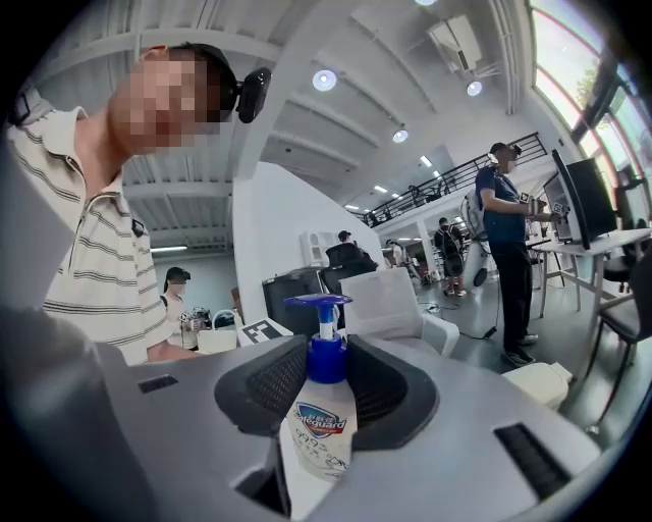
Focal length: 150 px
Determine whether pixel (x=403, y=150) is located at a distance greater than 8 m from the camera.
No

How far off is pixel (x=373, y=178) from whoever took this picture? Roughly is fine.
6.1 m

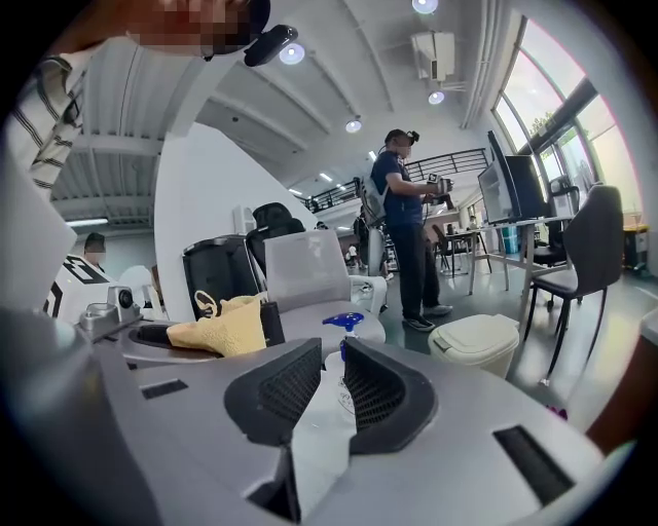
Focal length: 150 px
Determine whether pixel (x=195, y=222) is located at a distance greater than 3.9 m from the camera.
No

How far off is pixel (x=224, y=179) from whoever took this picture? Roughly is fine.
2.3 m

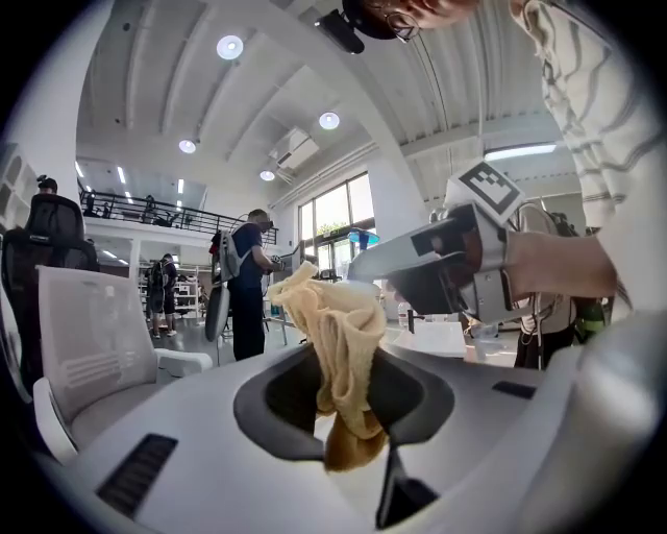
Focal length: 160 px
Determine whether pixel (x=285, y=173) is located at a distance greater than 3.6 m from the camera.
Yes

How far off is pixel (x=252, y=175) from whoever took this picture? Roughly is fine.
5.5 m

